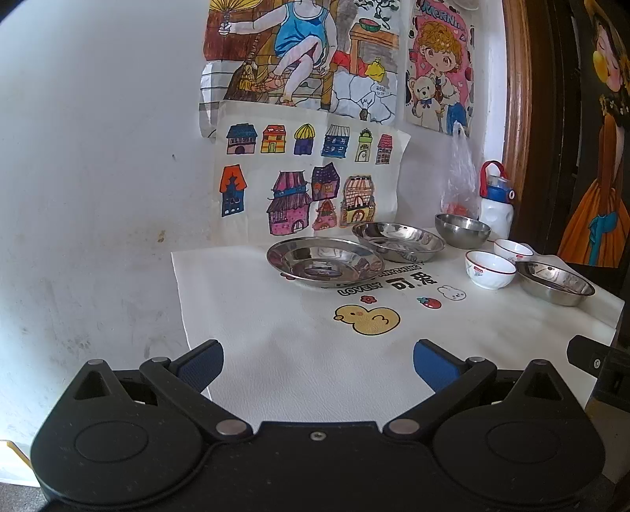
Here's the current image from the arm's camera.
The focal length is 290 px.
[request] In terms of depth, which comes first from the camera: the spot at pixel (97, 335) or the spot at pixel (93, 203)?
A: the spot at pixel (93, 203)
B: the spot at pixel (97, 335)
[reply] A
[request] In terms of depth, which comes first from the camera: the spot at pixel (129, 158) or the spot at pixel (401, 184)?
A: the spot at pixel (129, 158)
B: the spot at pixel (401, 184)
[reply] A
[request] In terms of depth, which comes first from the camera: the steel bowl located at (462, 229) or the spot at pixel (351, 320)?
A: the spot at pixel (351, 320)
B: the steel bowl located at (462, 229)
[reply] A
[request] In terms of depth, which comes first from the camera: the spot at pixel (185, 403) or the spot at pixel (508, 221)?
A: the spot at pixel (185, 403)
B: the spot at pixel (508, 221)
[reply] A
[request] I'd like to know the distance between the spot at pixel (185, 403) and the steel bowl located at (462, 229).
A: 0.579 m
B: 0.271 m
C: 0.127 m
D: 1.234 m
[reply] A
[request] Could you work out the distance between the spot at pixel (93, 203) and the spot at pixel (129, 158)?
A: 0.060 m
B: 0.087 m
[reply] B
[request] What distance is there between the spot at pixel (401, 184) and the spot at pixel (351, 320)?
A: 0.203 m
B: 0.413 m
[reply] B
